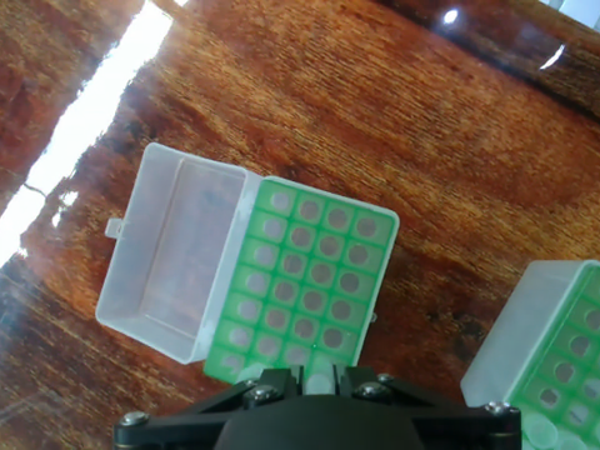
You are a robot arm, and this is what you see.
**Which one is more in the foreground, the point at [433, 363] or the point at [318, 241]?
A. the point at [433, 363]
B. the point at [318, 241]**
B

**Tell me if the point at [478, 186] is beyond 220 mm from the camera.
A. Yes
B. No**
A

**Find the distance between the point at [541, 130] and the camera.
A. 772 mm
B. 438 mm
C. 248 mm
D. 1362 mm**
B

**Checking: how far is the point at [298, 164] from my camera right now?
A. 763 mm
B. 466 mm**
B

